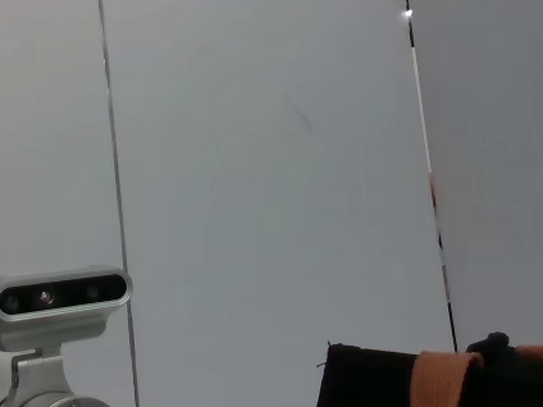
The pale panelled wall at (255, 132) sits 91.9 cm from the camera.
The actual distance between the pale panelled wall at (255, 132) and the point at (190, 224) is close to 13.7 cm.
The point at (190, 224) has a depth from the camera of 88.2 cm.
